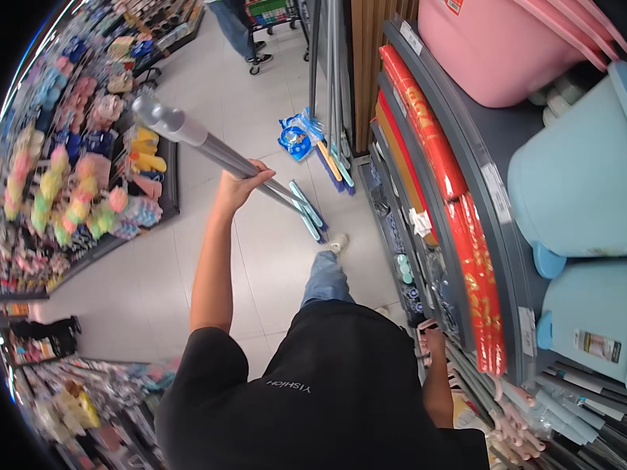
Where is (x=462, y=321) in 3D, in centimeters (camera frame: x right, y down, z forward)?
(37.9, 22.7, 50.3)

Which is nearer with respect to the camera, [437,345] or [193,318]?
[193,318]

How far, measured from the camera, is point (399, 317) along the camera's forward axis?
1.250 metres

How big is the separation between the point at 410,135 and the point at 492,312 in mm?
495

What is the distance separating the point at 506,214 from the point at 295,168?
1478mm

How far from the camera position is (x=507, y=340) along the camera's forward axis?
313 millimetres

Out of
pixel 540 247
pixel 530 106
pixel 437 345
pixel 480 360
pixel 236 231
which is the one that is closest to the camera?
pixel 540 247

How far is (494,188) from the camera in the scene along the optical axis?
30.4 centimetres

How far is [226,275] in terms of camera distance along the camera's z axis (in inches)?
17.66

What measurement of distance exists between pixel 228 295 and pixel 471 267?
0.524 metres

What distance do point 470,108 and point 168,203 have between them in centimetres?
196.4

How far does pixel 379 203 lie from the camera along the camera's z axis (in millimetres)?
1276

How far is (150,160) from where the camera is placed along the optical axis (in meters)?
1.621

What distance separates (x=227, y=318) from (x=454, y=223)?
0.532 m

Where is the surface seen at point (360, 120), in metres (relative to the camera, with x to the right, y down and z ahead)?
(0.220, -0.572, 1.084)

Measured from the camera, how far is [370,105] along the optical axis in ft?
3.149

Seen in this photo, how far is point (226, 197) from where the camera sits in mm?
420

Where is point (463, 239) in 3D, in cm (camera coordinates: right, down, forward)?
(33.4, 0.9, 46.2)

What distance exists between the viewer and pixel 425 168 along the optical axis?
0.556 metres

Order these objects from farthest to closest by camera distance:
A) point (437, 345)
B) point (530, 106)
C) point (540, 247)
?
point (437, 345) → point (530, 106) → point (540, 247)

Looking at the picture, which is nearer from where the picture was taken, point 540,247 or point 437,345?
point 540,247

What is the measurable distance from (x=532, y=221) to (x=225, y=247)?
0.546m
